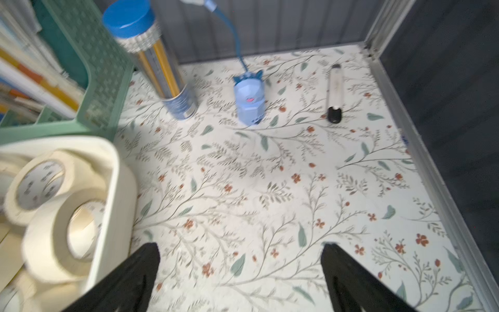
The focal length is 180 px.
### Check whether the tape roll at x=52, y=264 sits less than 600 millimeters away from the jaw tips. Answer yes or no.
yes

